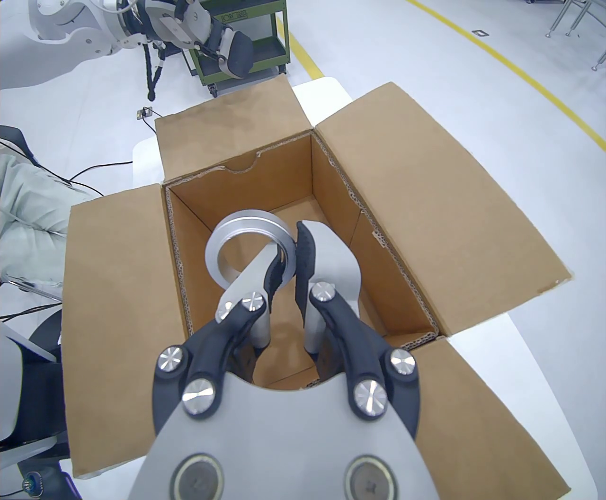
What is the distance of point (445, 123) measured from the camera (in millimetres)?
1293

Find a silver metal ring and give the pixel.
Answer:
(249, 220)

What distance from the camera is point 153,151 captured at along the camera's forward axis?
22.28 inches

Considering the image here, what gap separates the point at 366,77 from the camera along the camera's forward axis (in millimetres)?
1526

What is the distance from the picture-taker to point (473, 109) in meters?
1.31

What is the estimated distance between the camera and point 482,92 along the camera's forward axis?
4.504 ft

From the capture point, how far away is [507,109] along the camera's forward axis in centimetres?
129.2

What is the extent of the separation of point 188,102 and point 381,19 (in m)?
1.85

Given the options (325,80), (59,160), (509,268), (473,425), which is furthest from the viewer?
(59,160)

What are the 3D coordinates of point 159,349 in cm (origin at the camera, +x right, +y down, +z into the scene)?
(-13.3, 10.7, 21.9)

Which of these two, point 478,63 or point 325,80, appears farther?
point 478,63

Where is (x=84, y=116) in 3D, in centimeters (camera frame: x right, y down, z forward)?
(-162.2, -97.4, 164.4)

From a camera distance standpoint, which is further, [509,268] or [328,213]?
[328,213]

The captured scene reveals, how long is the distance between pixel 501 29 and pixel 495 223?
284.6cm

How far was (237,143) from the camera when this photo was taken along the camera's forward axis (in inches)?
12.79

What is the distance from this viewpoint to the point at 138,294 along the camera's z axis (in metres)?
0.24

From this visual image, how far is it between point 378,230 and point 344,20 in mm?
2590

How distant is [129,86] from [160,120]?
2.09 m
